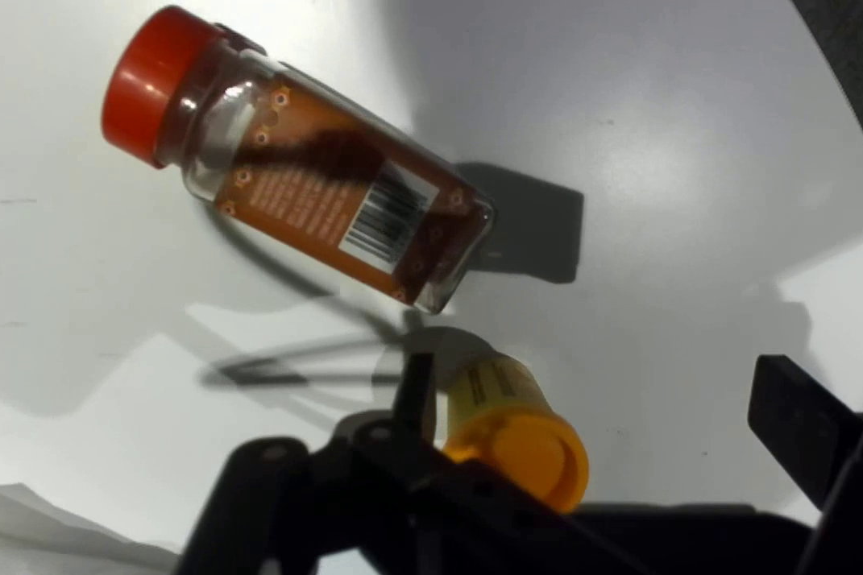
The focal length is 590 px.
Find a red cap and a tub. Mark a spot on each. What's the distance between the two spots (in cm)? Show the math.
Red cap: pixel (159, 86), depth ≈ 15.5 cm
Tub: pixel (531, 456), depth ≈ 19.7 cm
Gap across the image ≈ 14.8 cm
Depth gap = 19.7 - 15.5 = 4.2 cm
Total distance = √(gap across the image² + depth gap²) = √(14.8² + 4.2²) = 15.4 cm
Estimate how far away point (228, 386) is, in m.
0.234
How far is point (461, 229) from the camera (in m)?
0.180
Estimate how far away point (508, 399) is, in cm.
20.1
